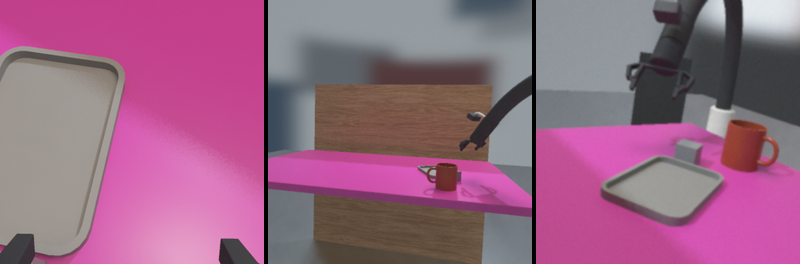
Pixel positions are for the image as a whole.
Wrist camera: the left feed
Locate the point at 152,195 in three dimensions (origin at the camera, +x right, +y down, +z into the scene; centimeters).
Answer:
(1.8, 5.7, 27.3)

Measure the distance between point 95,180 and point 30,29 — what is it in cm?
21.8

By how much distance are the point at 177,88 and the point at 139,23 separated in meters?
0.107

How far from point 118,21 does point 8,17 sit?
14.0cm

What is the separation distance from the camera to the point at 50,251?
235mm

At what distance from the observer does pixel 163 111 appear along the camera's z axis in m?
0.314

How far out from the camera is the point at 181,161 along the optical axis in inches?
11.37

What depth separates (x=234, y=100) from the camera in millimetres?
323

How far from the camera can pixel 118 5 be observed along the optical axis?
388 millimetres

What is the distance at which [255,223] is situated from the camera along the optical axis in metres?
0.264

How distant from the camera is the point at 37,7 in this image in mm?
385

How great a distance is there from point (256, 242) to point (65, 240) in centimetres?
16.0

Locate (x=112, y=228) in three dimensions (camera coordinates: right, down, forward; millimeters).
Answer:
(-16, 83, 258)

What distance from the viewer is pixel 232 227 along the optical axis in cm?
26.2
